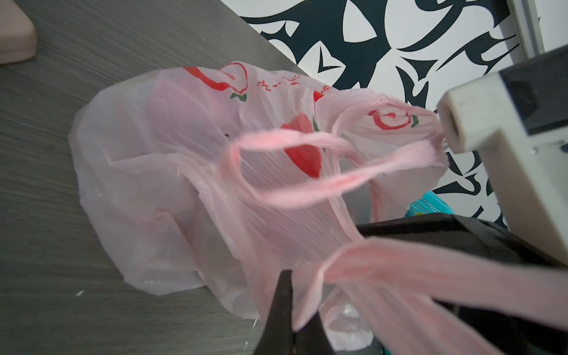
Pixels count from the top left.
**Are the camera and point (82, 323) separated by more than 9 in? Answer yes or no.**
No

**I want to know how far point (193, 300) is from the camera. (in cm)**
16.4 cm

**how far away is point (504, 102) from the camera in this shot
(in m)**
0.089 m

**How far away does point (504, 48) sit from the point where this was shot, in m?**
0.546 m

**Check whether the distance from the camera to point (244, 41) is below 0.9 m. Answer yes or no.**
Yes

